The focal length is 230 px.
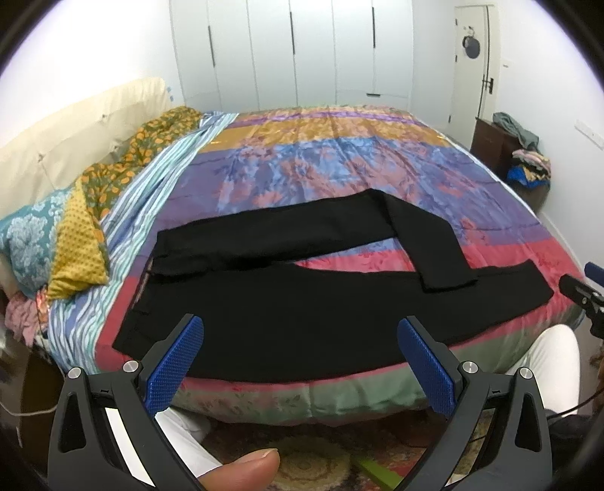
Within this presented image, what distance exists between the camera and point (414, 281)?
40.2 centimetres

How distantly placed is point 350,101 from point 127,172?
2272 mm

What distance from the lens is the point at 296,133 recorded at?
3.452 ft

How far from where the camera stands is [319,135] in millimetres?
1006

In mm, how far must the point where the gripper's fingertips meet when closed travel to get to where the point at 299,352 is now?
228

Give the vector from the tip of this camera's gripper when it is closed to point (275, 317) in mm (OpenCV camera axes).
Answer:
(-38, 76, 244)

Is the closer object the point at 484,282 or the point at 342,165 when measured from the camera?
the point at 484,282

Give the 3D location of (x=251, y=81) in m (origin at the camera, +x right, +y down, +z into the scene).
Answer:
(-0.483, -1.745, 1.912)

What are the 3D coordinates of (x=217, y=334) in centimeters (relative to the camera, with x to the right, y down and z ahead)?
(-13.5, 14.0, 35.4)

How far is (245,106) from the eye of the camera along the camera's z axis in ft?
6.893

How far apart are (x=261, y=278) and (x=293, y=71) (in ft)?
7.741

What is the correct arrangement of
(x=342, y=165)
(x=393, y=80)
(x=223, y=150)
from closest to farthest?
(x=342, y=165) → (x=223, y=150) → (x=393, y=80)

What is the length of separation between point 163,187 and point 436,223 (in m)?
0.874

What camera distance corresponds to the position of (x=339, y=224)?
53.6cm

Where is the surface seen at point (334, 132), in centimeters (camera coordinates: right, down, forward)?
(17.7, -57.5, 102.9)

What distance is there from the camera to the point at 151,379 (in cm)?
6.0

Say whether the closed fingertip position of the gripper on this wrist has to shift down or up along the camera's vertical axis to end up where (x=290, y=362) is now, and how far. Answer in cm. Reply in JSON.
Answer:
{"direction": "down", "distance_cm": 13.1}

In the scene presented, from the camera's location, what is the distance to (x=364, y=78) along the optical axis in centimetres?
191.8

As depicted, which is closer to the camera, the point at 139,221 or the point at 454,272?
the point at 454,272

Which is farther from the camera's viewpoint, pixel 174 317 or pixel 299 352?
pixel 174 317

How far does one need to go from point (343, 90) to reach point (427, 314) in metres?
2.472

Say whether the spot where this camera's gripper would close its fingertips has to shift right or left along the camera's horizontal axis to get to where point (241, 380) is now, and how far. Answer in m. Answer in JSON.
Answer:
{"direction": "left", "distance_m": 0.083}

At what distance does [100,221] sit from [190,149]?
0.580 m

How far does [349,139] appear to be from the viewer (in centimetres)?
94.7

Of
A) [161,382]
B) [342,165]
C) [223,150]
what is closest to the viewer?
[161,382]

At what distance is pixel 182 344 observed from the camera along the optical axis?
0.087 meters

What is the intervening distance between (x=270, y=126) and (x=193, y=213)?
0.807m
